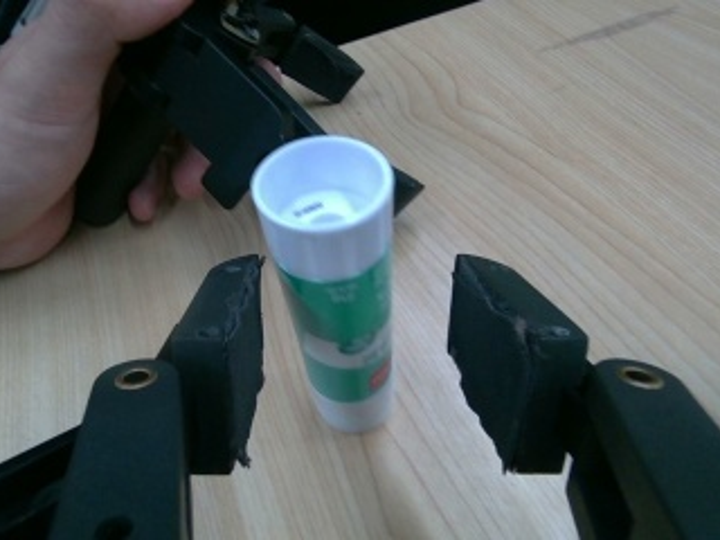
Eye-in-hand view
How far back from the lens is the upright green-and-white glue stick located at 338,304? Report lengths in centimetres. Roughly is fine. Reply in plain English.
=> Seen from the camera, the upright green-and-white glue stick located at 338,304 lies at a depth of 11 cm.
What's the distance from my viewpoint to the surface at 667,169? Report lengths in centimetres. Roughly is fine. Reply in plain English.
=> Measured from the camera, the surface at 667,169 is 22 cm away.
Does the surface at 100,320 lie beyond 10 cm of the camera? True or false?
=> true
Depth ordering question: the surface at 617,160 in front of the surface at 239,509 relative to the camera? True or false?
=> false
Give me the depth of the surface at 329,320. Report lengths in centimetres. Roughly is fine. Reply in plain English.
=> The surface at 329,320 has a depth from the camera of 11 cm.
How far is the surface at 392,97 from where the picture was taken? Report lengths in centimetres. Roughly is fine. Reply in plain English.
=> From the viewpoint of this photo, the surface at 392,97 is 27 cm away.
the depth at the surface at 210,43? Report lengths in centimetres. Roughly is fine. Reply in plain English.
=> Along the camera's viewing axis, the surface at 210,43 is 14 cm out.
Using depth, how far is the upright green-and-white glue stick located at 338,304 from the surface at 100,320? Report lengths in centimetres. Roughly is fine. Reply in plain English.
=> In the real scene, the upright green-and-white glue stick located at 338,304 and the surface at 100,320 are separated by 13 cm, point to point.
